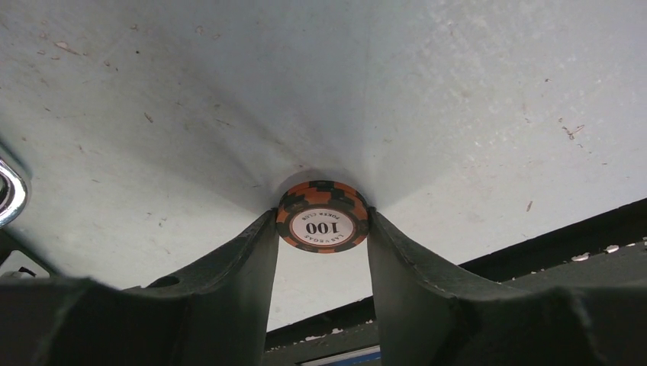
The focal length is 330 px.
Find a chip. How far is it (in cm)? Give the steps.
Position in the image: (322, 216)
Edges: (277, 217), (367, 217)
Size in pixels = 367 - 277 = 90 px
Real size ≈ 3.7 cm
Depth = focal length × real size / size in pixels = 330 × 3.7 / 90 = 13.6 cm
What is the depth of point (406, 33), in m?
0.09
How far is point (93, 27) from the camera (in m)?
0.09
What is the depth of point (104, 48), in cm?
9.6
